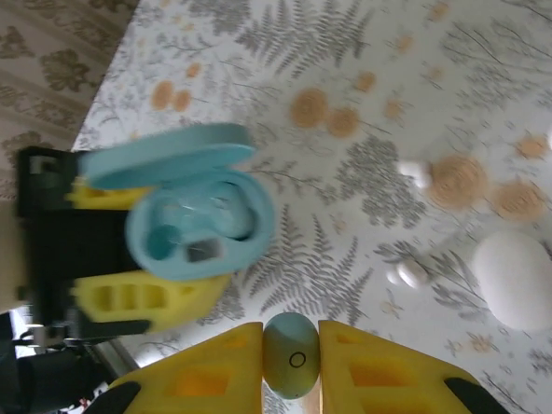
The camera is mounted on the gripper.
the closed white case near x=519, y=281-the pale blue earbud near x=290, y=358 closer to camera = pale blue earbud
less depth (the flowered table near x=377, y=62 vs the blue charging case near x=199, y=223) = blue charging case
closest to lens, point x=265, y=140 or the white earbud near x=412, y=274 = white earbud near x=412, y=274
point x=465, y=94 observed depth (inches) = 10.5
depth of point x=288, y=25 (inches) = 14.6
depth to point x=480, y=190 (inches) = 9.9
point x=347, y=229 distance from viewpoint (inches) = 11.7
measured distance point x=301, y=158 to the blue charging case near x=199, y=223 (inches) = 8.0
